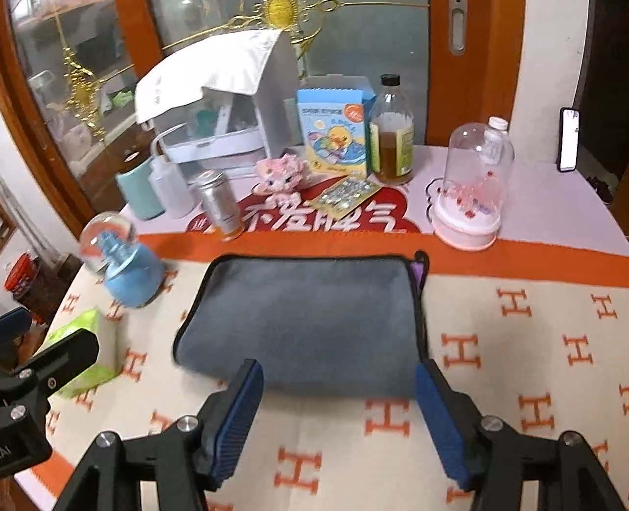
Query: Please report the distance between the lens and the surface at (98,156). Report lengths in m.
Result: roughly 1.043 m
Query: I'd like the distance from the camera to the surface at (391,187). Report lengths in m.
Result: roughly 0.518 m
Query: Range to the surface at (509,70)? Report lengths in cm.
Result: roughly 43.4 cm
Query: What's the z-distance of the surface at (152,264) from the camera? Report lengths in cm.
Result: roughly 41.7 cm
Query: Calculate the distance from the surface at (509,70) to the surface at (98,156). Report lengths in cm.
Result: roughly 149.6 cm
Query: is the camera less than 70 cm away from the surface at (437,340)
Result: yep
